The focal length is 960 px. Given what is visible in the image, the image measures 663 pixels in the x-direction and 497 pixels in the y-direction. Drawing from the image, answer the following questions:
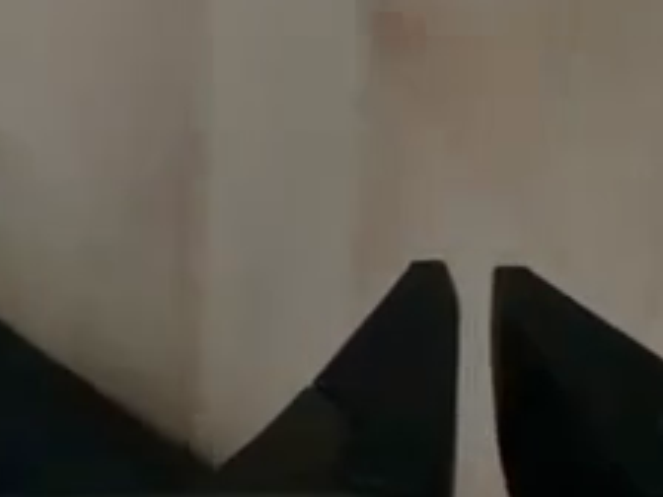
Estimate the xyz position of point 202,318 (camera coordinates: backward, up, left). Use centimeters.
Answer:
(-29.8, -2.0, 3.9)

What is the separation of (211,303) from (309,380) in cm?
3.8

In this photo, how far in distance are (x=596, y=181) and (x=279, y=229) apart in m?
0.092

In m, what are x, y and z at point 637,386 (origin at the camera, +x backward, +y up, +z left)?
(-0.075, -0.011, -0.024)

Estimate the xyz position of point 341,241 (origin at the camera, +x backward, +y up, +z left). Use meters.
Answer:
(-0.279, 0.003, -0.003)

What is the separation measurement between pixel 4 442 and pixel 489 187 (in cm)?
15.1

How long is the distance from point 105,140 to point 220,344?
7.1 cm

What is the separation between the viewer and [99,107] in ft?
0.937

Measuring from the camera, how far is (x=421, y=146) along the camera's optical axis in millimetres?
265

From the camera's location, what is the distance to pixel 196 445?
0.312 m

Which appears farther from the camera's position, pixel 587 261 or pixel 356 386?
pixel 587 261

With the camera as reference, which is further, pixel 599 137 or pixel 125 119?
pixel 125 119

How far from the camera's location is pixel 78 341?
0.312m

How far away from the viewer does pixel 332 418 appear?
0.232 ft

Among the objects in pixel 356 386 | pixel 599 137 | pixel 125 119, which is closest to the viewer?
pixel 356 386

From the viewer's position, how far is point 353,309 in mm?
285

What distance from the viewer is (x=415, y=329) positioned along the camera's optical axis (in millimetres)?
87

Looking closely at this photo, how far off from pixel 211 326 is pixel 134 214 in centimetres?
4.1

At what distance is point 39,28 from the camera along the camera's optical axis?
28.3 centimetres

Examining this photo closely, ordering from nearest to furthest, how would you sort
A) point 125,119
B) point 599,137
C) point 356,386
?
point 356,386, point 599,137, point 125,119

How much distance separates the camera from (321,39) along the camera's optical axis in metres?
0.262

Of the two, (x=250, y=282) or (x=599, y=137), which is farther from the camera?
(x=250, y=282)

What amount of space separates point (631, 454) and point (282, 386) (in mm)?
237
